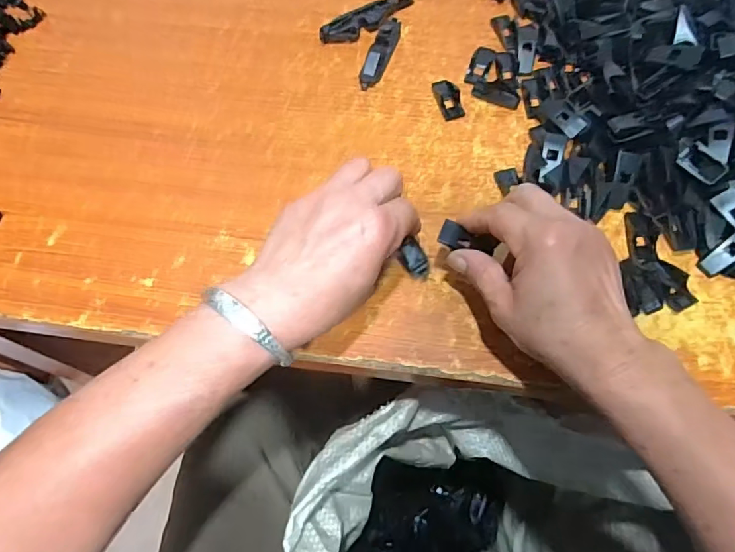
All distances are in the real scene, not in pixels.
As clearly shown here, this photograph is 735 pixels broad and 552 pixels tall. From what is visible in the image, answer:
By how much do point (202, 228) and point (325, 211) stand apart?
0.143 metres

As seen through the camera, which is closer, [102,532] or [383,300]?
[102,532]

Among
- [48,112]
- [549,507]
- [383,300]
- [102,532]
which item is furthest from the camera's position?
[549,507]

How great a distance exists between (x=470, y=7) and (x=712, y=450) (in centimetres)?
42.6

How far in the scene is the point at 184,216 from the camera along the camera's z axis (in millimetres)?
400

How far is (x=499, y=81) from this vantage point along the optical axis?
1.462 ft

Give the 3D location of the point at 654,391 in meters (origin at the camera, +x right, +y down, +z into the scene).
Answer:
(0.146, 0.059, 0.260)

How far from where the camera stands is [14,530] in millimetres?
230

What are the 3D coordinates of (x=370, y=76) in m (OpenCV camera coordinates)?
(0.002, -0.177, 0.450)

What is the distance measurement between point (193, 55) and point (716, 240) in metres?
0.464

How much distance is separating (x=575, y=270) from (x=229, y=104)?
1.076ft

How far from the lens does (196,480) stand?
1.467 ft

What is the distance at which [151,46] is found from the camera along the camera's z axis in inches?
18.80

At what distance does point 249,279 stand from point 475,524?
64.3cm

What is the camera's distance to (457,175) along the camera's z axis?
41.2cm

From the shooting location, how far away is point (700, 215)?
1.215 ft

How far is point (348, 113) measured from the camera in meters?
0.440

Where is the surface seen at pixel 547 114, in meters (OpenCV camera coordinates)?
(0.152, -0.136, 0.431)

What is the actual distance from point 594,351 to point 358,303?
131mm

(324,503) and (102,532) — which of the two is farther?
(324,503)

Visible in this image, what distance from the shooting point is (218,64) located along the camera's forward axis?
18.38 inches

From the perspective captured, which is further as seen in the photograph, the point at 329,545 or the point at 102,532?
the point at 329,545

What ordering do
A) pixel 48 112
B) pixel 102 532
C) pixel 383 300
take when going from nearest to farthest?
1. pixel 102 532
2. pixel 383 300
3. pixel 48 112
